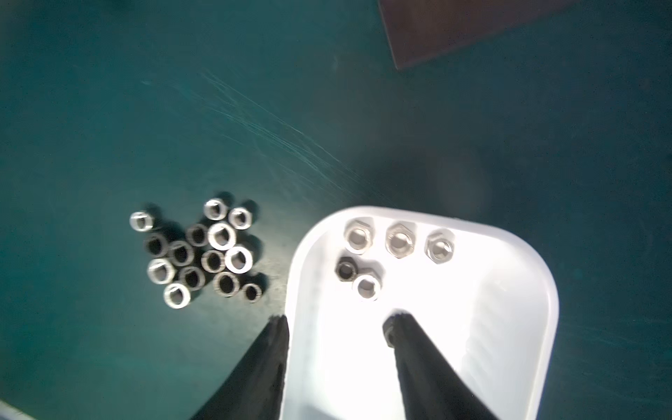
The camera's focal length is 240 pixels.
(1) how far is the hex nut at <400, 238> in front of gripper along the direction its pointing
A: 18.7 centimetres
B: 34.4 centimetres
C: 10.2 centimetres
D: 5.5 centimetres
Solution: C: 10.2 centimetres
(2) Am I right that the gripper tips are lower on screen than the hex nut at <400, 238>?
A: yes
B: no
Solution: A: yes
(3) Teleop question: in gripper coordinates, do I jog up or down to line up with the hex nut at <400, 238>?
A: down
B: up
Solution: A: down
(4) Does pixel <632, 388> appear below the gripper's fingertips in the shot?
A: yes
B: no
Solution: A: yes
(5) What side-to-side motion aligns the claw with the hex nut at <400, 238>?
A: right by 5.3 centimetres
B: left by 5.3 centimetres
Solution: A: right by 5.3 centimetres
